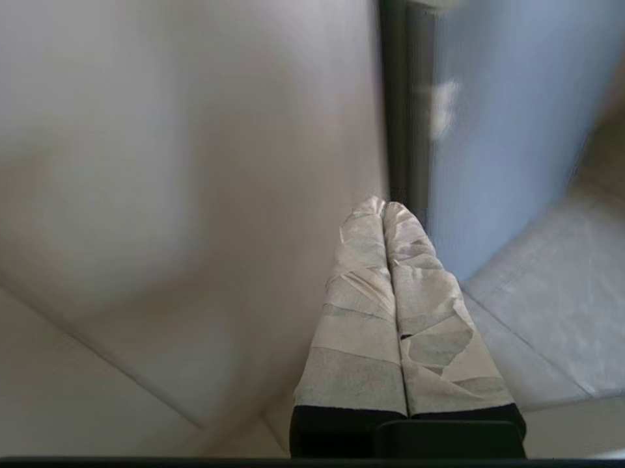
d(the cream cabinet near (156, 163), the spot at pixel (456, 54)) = 16.2 inches
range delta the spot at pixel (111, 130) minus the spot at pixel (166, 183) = -2.8 inches
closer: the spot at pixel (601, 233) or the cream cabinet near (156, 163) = the cream cabinet near (156, 163)
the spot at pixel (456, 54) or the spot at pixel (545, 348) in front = the spot at pixel (456, 54)
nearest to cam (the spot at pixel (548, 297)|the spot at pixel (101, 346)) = the spot at pixel (101, 346)
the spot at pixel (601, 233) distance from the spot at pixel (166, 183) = 46.8 inches
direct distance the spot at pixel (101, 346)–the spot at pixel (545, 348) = 37.5 inches
